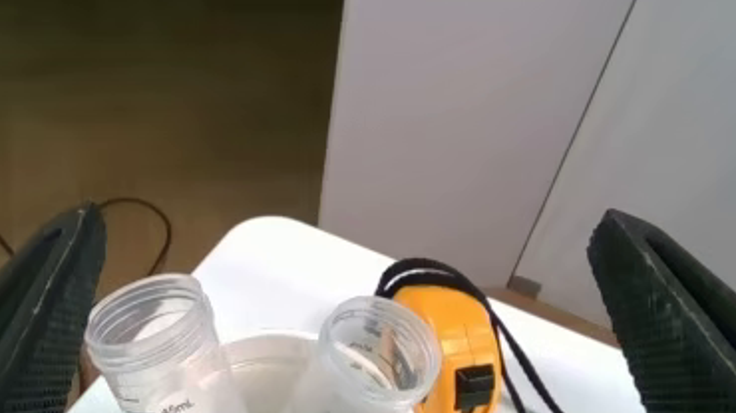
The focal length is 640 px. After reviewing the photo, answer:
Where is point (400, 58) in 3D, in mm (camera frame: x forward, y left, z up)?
(928, -43, 206)

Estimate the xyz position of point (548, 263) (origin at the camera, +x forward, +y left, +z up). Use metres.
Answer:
(1.242, -0.330, -0.107)

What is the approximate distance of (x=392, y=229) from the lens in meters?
1.157

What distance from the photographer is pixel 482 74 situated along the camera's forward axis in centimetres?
97.3

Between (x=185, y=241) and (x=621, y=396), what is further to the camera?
(x=185, y=241)

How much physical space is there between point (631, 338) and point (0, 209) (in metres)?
1.536

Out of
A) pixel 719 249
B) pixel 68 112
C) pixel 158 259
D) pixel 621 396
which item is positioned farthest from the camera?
pixel 68 112

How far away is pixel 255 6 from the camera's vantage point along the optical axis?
7.278 feet

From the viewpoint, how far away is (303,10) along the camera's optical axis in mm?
2230

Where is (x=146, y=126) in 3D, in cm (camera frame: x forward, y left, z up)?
(166.8, 59.0, 21.5)

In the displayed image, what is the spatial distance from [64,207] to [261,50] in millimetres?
857

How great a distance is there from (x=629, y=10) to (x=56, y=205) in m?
1.192

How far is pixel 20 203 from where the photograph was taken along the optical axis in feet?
4.579

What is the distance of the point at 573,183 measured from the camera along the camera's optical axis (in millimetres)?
1129

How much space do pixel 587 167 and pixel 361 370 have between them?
1009 mm

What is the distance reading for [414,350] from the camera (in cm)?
16.7

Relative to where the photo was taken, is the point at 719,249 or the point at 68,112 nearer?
the point at 719,249

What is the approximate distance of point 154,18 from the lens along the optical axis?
6.848 feet

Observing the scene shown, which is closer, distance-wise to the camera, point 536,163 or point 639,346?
point 639,346

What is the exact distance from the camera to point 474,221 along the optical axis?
1179mm

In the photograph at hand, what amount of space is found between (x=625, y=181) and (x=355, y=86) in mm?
471

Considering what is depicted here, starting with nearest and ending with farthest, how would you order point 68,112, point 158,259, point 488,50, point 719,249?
1. point 488,50
2. point 719,249
3. point 158,259
4. point 68,112

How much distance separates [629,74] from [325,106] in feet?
3.209
